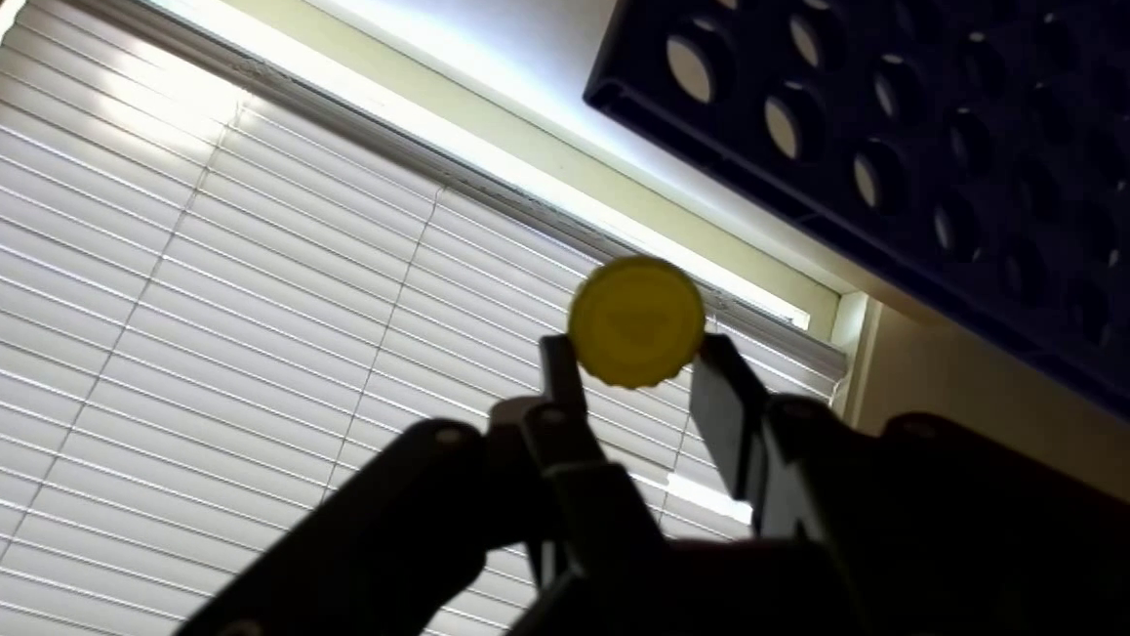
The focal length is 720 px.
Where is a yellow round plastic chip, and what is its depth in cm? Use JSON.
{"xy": [637, 309], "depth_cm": 16.2}
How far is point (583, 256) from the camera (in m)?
0.721
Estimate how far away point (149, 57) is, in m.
0.601
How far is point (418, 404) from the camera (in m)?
0.640
